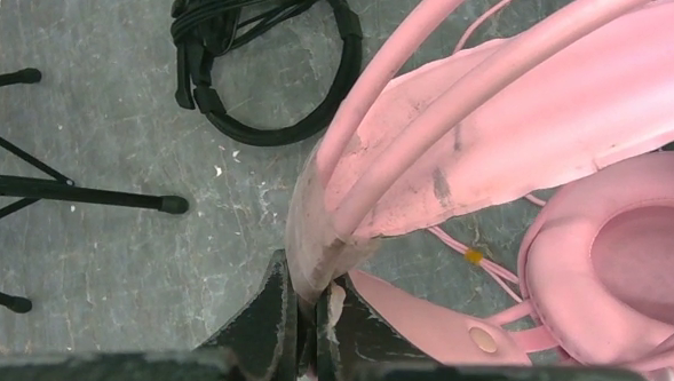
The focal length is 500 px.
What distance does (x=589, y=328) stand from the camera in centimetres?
17.9

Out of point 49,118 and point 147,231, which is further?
point 49,118

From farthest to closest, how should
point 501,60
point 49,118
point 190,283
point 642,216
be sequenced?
point 49,118 > point 190,283 > point 642,216 > point 501,60

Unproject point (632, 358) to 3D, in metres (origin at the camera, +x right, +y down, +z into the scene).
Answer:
(0.100, 0.057, 0.170)

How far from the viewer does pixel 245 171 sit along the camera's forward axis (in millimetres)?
463

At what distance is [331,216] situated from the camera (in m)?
0.100

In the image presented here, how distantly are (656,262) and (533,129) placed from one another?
12.5 cm

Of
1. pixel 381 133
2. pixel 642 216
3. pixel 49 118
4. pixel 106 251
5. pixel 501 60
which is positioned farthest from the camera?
pixel 49 118

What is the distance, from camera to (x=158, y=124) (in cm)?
50.7

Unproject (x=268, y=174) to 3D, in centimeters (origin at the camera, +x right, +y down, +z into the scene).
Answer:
(-6.3, -1.5, 45.4)

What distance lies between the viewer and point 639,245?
193mm

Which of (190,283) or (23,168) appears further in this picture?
(23,168)

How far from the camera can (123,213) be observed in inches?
20.40

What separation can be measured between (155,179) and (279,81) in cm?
16.9

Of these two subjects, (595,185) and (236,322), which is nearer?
(236,322)

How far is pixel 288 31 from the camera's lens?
1.491ft

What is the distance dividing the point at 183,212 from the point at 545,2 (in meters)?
0.363

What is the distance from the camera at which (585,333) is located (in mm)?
179

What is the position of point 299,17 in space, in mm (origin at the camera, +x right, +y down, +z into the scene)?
(-35, -157, 451)

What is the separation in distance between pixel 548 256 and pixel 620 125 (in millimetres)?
109

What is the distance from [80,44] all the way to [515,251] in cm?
51.4

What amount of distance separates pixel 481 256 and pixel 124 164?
0.375m

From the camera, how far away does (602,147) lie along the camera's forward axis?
9.9 cm
